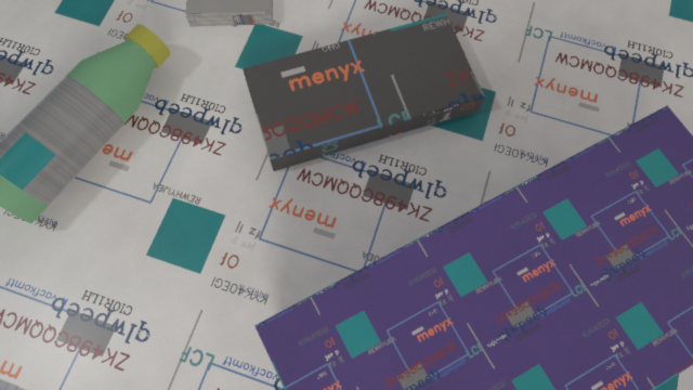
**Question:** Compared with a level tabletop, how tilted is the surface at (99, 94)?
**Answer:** About 35 deg.

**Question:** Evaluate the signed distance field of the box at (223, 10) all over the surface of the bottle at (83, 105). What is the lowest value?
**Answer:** About 3.4 cm.

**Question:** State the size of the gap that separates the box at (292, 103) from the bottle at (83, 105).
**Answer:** About 5.4 cm.

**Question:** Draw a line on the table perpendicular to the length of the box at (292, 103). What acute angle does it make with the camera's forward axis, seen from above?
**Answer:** About 18 deg.

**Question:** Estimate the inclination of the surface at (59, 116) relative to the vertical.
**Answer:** About 75 deg.

